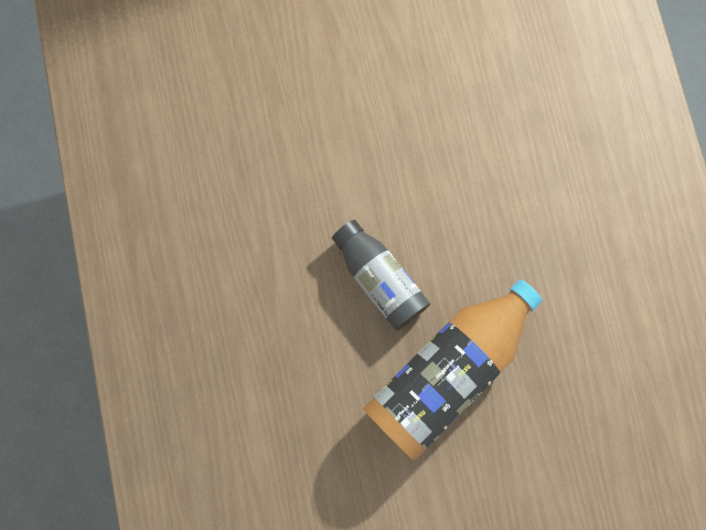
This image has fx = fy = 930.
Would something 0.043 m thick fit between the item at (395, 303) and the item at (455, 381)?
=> nope
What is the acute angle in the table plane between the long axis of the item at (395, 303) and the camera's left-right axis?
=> ~52 deg
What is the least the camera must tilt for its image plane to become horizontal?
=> ~11 deg
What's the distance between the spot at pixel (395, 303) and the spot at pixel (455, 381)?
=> ~0.095 m
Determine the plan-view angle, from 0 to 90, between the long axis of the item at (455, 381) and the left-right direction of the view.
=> ~45 deg
